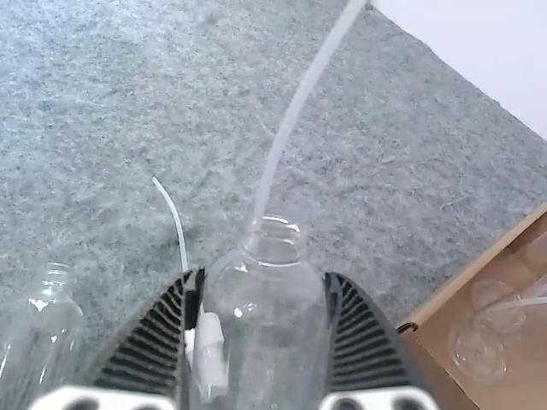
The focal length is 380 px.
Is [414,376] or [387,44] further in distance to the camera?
[387,44]

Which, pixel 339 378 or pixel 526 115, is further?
pixel 526 115

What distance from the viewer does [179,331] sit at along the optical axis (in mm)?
97

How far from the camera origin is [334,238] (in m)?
0.297

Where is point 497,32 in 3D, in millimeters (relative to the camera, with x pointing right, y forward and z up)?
(243, 434, 195)

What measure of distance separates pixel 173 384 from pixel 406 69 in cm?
42.8

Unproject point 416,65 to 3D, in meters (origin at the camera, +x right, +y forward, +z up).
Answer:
(0.153, 0.437, 0.159)

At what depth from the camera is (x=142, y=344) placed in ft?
0.293

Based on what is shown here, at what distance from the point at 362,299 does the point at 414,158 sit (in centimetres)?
28.1

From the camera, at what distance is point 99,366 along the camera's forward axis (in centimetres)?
8.2

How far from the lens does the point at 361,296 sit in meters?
0.113

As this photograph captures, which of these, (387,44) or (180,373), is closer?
(180,373)

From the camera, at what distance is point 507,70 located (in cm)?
44.5

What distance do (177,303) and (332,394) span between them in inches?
1.97

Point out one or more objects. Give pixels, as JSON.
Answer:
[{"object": "bottle", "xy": [266, 342]}]

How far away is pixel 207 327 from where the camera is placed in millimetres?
121

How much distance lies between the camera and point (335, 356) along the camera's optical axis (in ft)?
0.303
